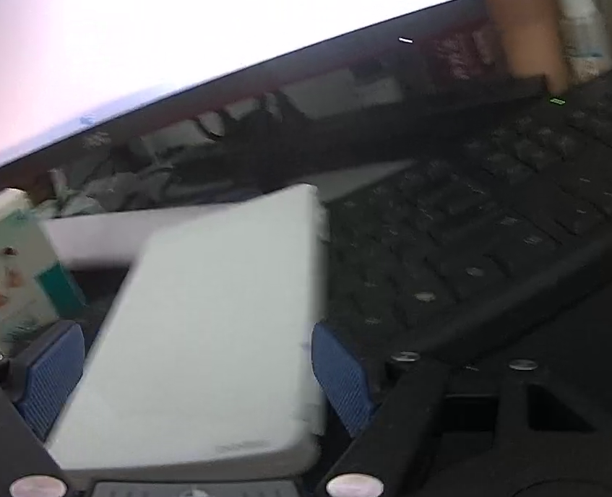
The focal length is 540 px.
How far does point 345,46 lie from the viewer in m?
0.315

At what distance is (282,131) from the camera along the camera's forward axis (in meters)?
0.498

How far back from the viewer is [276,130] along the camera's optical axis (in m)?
0.504

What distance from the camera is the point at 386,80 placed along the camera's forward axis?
51.8 cm

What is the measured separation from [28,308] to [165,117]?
0.540 ft

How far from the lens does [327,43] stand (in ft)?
1.039

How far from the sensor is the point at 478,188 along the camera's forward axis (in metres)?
0.264

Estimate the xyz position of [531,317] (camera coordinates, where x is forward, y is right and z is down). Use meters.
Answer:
(0.200, 0.090, 0.028)

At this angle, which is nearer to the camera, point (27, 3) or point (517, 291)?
point (517, 291)

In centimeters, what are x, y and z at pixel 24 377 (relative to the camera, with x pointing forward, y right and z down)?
(9.2, -5.3, 2.6)

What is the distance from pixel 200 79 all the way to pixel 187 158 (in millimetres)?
244

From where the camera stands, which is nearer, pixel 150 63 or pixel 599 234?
pixel 599 234

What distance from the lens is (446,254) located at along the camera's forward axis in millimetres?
232

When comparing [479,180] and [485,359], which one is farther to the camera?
[479,180]

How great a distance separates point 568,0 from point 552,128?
121 millimetres

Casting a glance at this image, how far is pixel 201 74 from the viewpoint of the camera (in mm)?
346

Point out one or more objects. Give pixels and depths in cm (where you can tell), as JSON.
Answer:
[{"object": "flat white box", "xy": [206, 344]}, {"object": "black keyboard", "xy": [524, 219], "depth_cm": 23.1}]

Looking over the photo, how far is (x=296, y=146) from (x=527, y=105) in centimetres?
21.0
